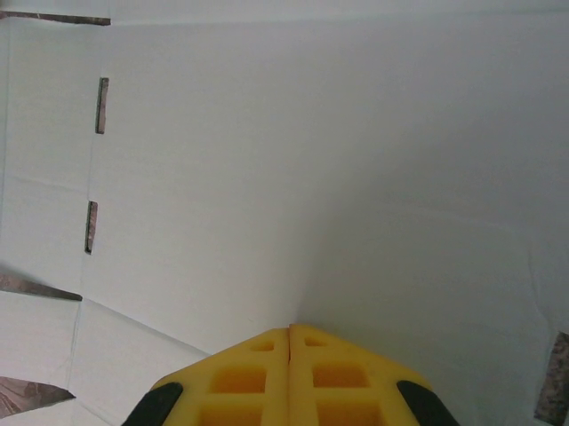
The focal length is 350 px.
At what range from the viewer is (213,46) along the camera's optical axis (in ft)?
0.334

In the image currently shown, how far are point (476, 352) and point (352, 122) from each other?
6.1 centimetres

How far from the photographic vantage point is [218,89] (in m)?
0.102

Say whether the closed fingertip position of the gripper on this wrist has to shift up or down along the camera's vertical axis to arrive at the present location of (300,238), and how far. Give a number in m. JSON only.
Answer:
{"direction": "up", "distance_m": 0.029}

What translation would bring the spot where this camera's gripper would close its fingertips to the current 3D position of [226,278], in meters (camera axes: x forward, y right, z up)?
(0.011, -0.019, 0.016)

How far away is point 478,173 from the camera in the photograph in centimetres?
7.5

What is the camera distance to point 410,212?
0.081 meters

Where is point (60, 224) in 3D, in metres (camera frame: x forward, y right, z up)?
(0.135, -0.089, -0.005)

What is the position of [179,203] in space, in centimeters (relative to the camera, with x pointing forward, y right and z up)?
(11.0, -3.4, 0.3)

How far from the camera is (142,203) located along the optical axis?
11.7 centimetres

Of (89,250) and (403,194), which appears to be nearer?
(403,194)

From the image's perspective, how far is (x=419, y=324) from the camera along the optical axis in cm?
8.2

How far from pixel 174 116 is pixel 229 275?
5.3 centimetres

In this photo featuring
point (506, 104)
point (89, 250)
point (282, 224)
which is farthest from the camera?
point (89, 250)

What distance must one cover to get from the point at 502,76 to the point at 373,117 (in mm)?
28

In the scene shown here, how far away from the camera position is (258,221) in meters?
0.098

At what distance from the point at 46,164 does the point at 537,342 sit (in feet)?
0.550

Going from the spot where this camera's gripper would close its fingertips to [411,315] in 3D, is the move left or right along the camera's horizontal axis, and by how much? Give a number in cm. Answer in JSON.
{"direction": "right", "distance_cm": 2.9}

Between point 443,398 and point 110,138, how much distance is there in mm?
128

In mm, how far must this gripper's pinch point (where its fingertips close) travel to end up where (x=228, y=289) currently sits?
24

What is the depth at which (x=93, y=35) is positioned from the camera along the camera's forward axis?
0.122 m

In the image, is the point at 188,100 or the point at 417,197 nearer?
the point at 417,197

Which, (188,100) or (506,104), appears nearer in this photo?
(506,104)

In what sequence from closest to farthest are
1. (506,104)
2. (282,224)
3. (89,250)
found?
(506,104) < (282,224) < (89,250)

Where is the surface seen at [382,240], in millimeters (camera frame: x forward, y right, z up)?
(84, 23, -6)

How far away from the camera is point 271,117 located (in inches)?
3.74
